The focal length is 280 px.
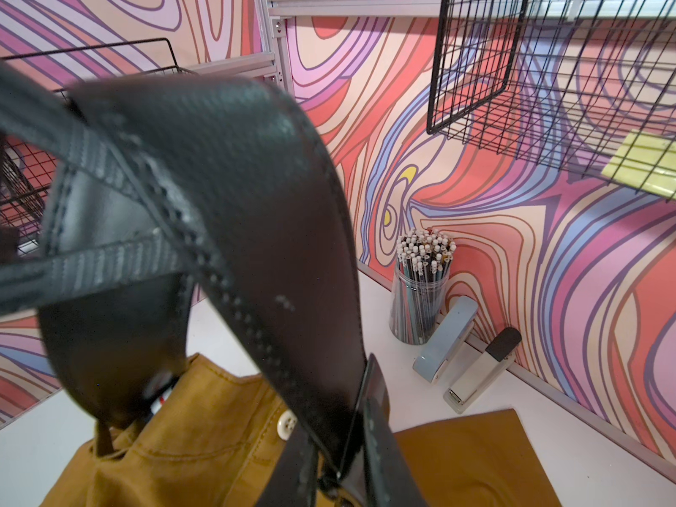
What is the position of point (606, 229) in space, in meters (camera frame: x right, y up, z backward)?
(0.320, 0.027, -0.330)

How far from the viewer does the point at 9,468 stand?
1.355ft

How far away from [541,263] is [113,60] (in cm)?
67.3

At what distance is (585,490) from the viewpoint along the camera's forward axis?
0.353 metres

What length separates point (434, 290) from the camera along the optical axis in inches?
17.16

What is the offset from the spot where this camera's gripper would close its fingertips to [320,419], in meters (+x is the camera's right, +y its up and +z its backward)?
(-0.007, 0.012, 0.025)

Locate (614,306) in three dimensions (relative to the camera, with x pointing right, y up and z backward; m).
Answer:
(0.357, -0.063, -0.357)

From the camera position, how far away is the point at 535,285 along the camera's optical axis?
419mm

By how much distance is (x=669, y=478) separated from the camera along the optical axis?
0.366m

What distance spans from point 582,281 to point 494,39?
0.305 metres

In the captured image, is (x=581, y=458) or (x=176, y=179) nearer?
(x=176, y=179)

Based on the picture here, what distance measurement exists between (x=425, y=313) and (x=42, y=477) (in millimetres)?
593

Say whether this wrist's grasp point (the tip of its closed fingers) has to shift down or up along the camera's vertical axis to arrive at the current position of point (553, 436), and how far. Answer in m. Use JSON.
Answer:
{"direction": "down", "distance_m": 0.193}

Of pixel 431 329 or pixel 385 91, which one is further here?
pixel 431 329

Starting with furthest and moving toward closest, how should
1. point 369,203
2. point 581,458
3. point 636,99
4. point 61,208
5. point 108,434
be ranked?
point 369,203
point 581,458
point 636,99
point 108,434
point 61,208

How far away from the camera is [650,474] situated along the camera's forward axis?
360 millimetres

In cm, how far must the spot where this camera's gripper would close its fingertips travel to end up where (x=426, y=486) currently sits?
37.3

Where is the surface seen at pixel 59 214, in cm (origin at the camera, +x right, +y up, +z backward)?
(-6.5, 0.8, -6.8)

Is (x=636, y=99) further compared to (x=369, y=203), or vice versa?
(x=369, y=203)

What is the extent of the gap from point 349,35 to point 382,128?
140 mm

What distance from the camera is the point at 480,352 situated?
1.673 ft

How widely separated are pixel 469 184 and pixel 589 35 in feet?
0.626

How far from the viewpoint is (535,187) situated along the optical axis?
36.5cm

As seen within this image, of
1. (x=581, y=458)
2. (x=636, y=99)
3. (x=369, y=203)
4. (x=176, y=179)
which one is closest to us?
(x=176, y=179)

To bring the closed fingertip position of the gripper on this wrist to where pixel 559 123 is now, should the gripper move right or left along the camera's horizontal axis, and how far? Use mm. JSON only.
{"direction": "right", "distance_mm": 250}

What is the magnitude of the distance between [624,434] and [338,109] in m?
0.667

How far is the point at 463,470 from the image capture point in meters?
0.374
